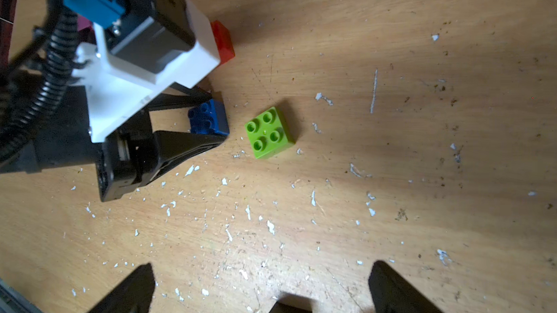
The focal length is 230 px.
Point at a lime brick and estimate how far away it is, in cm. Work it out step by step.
Pixel: (268, 133)
Endpoints: (259, 115), (277, 153)
Size in the image = √((277 − 259)² + (153 − 115)²) = 42 px
Real size ≈ 3.4 cm
Depth = focal length × real size ÷ size in the image = 230 × 3.4 ÷ 42 = 18.6 cm
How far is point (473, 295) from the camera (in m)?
0.140
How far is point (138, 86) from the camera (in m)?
0.132
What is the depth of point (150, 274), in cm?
9.9
